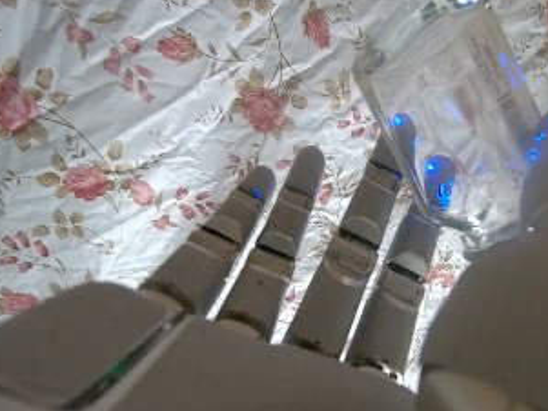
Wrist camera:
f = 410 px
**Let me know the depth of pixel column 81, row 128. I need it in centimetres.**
53.5 centimetres from the camera.

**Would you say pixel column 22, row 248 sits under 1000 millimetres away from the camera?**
Yes.

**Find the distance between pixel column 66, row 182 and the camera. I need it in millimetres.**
Depth: 564 millimetres.

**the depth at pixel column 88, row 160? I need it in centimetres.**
Estimated at 55.4 centimetres.

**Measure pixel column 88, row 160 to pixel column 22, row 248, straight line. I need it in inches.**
It comes to 6.0 inches.

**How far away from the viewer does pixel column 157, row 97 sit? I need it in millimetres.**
Roughly 534 millimetres.

